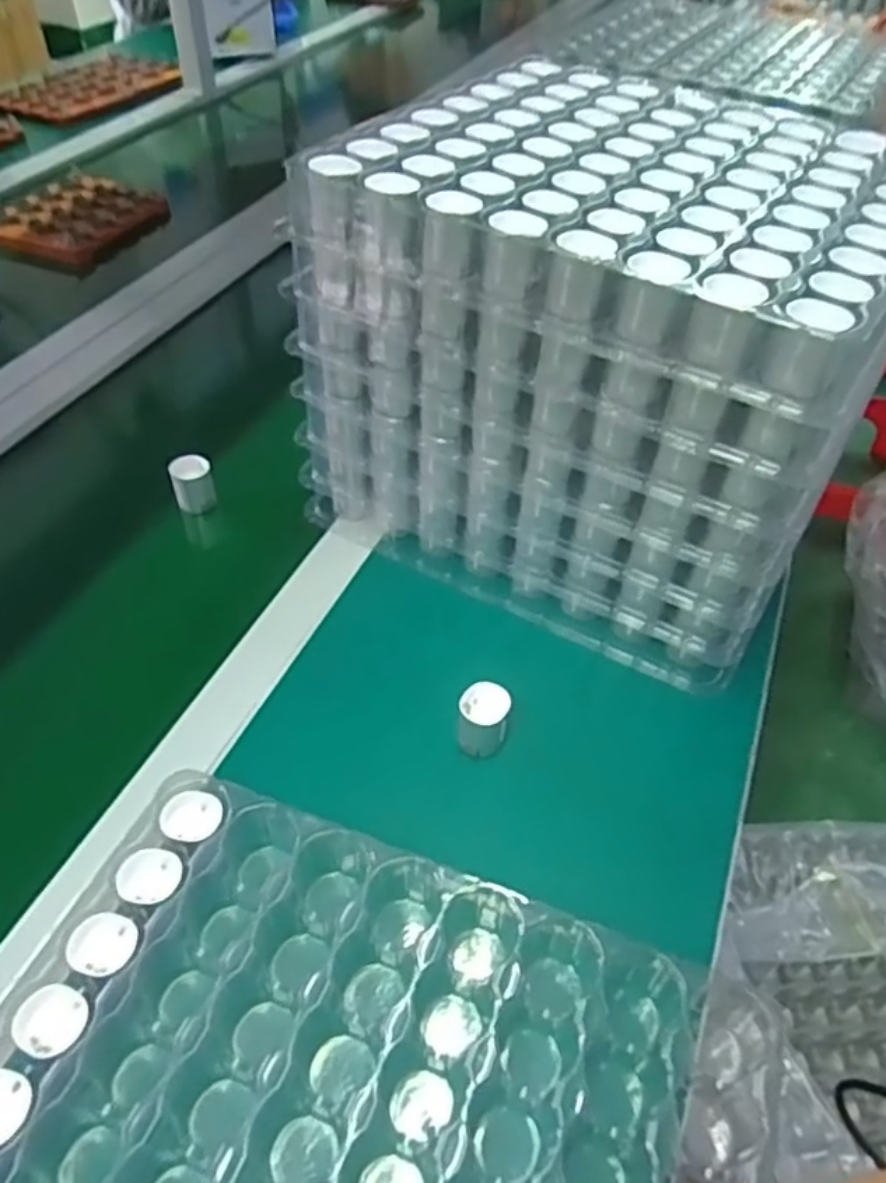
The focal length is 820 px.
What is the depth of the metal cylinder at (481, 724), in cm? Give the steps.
Opposite edges: (483, 680), (483, 758)
Real span ≈ 4.7 cm
Span in the image = 758 - 680 = 78 px
Distance = focal length * real span / span in the image = 820 * 4.7 / 78 = 49.4 cm
